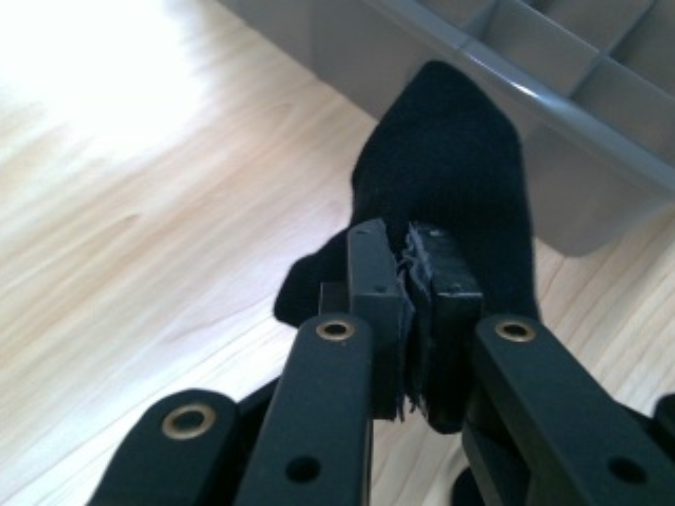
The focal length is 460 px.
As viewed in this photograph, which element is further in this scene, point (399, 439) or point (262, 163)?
point (262, 163)

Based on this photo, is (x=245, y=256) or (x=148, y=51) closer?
(x=245, y=256)

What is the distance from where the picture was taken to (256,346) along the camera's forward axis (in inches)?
7.60

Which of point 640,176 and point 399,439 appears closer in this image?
point 640,176

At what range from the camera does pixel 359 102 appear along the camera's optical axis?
0.808 feet

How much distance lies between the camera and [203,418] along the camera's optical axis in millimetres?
60

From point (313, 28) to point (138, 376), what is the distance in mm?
181

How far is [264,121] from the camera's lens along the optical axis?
0.24 meters

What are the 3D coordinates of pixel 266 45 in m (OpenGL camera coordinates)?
(-0.041, 0.122, -0.268)

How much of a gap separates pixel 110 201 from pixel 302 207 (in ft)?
0.30

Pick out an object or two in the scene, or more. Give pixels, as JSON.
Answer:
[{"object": "sock", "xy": [446, 180]}]

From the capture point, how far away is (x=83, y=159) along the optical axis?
0.23m

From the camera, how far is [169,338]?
192 millimetres

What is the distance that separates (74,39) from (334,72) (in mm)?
150

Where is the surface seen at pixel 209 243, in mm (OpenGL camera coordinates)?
(-59, 4, -212)

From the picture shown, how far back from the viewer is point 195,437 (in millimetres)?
57

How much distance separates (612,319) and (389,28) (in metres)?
0.17

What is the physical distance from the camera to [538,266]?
0.713ft
